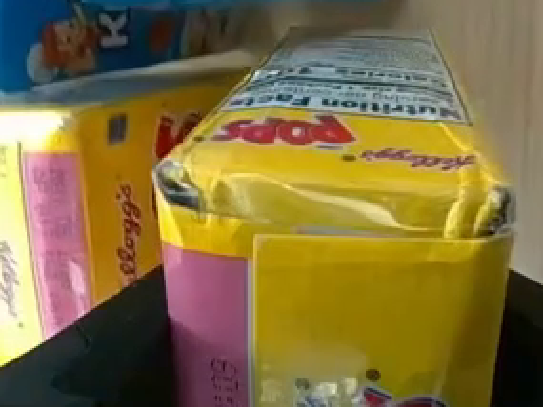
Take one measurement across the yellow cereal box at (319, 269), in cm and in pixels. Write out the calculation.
Actual size ≈ 4.0 cm
Endpoints: (164, 269), (509, 269)
Size in the image = 509 − 164 = 345 px
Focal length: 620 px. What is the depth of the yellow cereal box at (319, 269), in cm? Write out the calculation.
Distance from the camera = focal length × actual size / size in the image = 620 × 4.0 / 345 = 7.2 cm
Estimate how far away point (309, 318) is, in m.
0.07
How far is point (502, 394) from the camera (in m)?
0.08
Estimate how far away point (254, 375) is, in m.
0.08
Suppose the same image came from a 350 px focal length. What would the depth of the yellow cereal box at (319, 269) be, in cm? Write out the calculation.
Distance from the camera = focal length × actual size / size in the image = 350 × 4.0 / 345 = 4.1 cm
